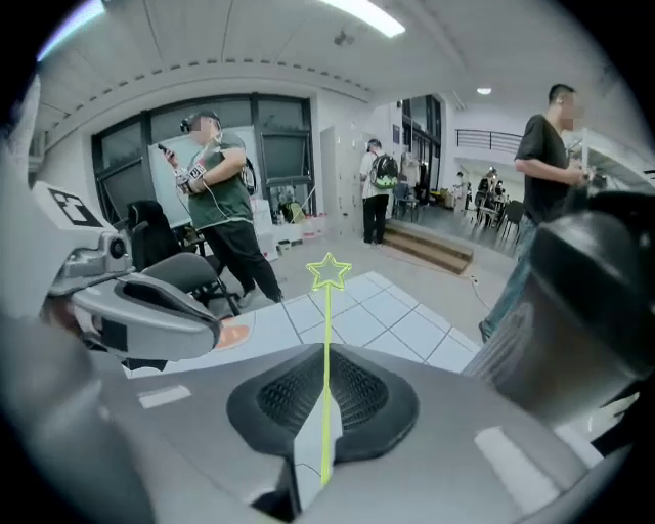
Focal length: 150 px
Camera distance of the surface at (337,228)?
245.0 cm
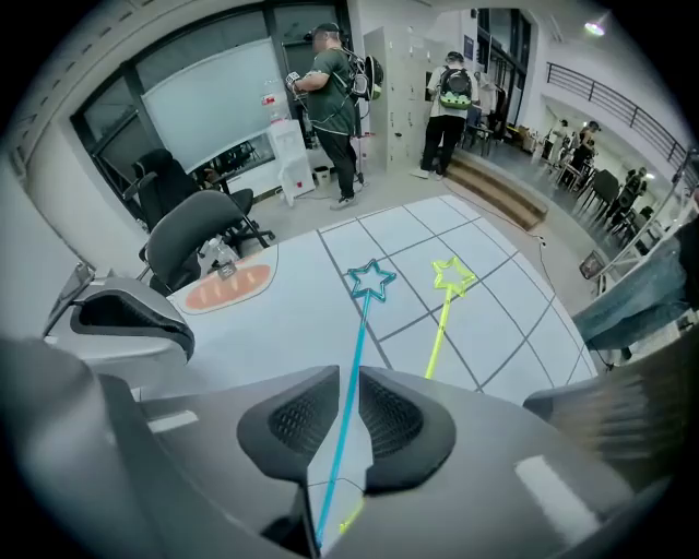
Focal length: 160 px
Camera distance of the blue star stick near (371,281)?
15.2 cm
